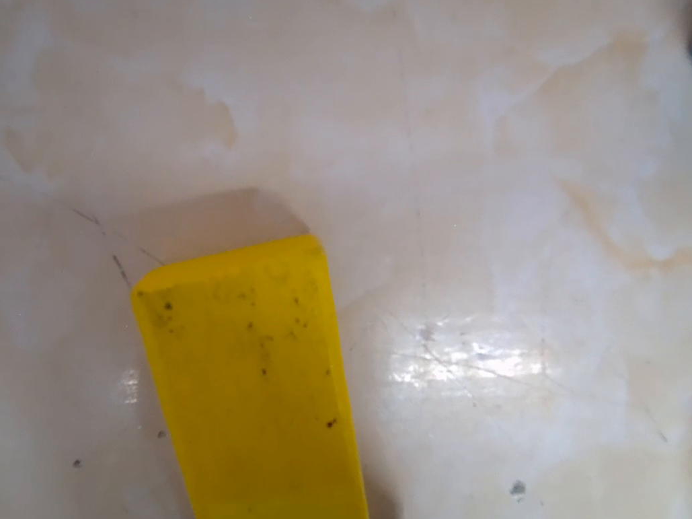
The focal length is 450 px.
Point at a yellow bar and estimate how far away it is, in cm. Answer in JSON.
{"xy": [253, 413], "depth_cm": 7.2}
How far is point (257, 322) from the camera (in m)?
0.068
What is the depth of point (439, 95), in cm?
7.5
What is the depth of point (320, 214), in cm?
7.9
